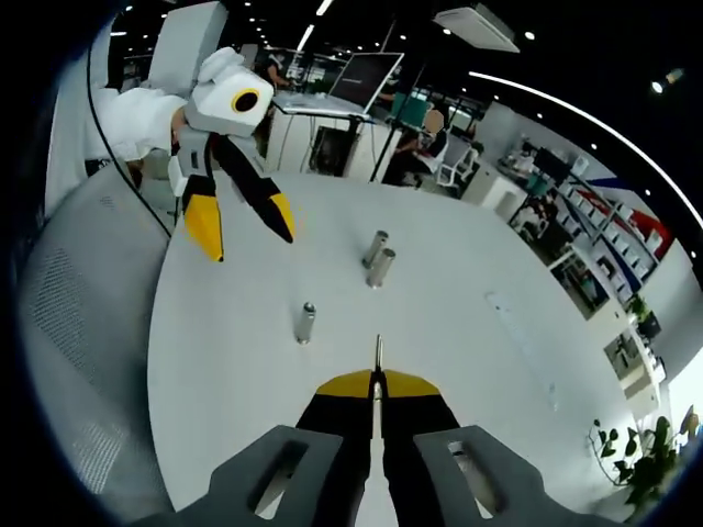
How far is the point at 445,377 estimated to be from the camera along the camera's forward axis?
0.913 ft

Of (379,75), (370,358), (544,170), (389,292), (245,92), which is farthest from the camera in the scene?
(544,170)

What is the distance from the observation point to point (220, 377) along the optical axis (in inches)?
7.28

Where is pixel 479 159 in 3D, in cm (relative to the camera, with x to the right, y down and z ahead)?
(180.7, -173.8, 311.3)

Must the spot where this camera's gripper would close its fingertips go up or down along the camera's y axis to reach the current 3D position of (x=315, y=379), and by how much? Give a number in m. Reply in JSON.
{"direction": "down", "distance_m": 0.058}

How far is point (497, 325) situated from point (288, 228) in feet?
1.33

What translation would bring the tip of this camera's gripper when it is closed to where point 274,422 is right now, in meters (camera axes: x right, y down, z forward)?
(-0.093, 0.087, 0.050)

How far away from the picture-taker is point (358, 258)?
39.4 cm

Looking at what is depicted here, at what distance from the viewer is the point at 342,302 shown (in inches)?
12.45

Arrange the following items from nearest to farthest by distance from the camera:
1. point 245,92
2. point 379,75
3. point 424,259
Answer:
point 245,92 → point 424,259 → point 379,75

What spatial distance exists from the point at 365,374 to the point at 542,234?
510.7 centimetres

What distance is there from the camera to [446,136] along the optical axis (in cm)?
209.8

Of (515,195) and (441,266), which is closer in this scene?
(441,266)

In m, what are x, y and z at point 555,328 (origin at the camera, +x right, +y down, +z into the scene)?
(0.522, 0.167, 0.469)

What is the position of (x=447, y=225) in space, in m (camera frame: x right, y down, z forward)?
(0.234, -0.123, 0.634)

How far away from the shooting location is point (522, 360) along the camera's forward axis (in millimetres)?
345

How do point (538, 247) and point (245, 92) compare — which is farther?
point (538, 247)

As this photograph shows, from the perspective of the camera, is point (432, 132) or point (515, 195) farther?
point (515, 195)

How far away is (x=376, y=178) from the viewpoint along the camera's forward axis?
7.520 feet

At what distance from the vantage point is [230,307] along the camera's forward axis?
0.25 m

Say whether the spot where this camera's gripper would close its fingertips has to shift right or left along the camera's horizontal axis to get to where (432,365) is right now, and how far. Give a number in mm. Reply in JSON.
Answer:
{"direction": "right", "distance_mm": 85}

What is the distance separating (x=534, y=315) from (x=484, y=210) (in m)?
0.62

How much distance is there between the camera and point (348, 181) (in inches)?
24.51

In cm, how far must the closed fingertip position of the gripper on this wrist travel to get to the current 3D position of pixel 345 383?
3.6

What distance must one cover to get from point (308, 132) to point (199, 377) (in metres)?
2.09

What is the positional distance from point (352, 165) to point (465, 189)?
2.07m

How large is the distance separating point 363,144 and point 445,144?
896 mm
